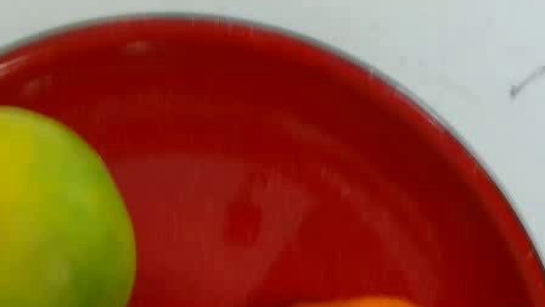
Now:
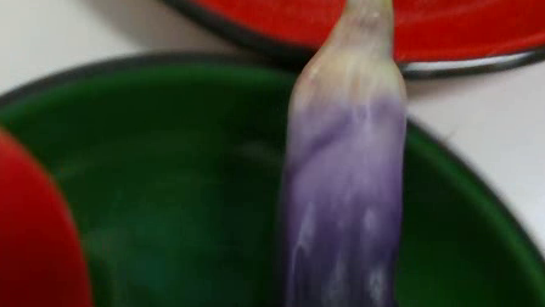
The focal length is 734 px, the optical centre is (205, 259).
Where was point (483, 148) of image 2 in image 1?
out of view
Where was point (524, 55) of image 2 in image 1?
out of view
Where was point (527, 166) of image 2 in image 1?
out of view
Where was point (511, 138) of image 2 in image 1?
out of view
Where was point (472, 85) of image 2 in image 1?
out of view
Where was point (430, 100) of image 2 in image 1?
out of view
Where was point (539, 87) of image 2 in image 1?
out of view
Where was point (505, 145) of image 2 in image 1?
out of view
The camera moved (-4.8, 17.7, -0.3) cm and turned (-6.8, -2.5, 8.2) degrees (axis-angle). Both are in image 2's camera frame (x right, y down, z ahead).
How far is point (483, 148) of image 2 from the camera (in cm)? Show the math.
Match in image 1: out of view, so can't triangulate
Estimated depth: about 26.2 cm
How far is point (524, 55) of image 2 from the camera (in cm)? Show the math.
Match in image 1: out of view, so can't triangulate
Estimated depth: about 22.6 cm
